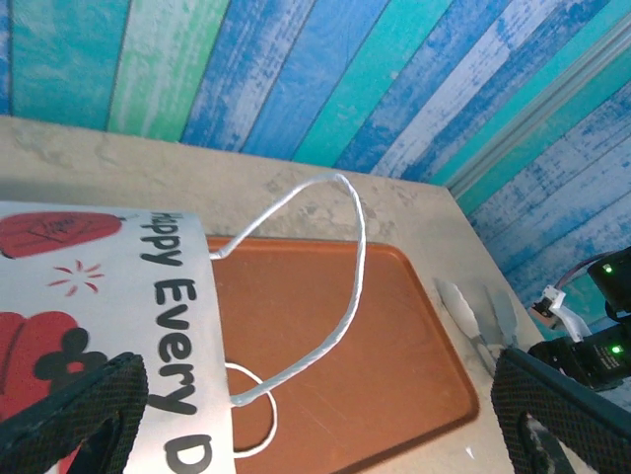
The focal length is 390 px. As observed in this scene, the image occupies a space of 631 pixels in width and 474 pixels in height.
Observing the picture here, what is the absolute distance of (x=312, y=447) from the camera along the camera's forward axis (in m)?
0.36

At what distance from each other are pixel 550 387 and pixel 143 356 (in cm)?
15.5

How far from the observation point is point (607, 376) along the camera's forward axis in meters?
0.45

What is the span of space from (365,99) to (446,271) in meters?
0.32

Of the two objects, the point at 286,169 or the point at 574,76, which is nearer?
the point at 286,169

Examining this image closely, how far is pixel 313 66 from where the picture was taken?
1.731 feet

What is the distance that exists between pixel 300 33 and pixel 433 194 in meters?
0.47

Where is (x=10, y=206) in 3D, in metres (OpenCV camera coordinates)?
(-0.170, -0.017, 0.210)

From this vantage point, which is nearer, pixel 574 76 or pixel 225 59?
pixel 225 59

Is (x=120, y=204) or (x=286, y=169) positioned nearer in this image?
(x=120, y=204)

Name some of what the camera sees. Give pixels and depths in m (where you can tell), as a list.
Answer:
- paper bag [89,296]: 0.173 m
- thin white handle [360,265]

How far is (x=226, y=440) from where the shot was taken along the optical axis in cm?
16.8

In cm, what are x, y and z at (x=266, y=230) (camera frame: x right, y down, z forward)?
(-6.6, -0.9, 50.5)

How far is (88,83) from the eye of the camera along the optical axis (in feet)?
1.42

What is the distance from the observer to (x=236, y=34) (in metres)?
0.45

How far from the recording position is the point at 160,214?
235 millimetres

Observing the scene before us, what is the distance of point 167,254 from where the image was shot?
0.659 ft

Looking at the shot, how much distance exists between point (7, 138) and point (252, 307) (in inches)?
12.07
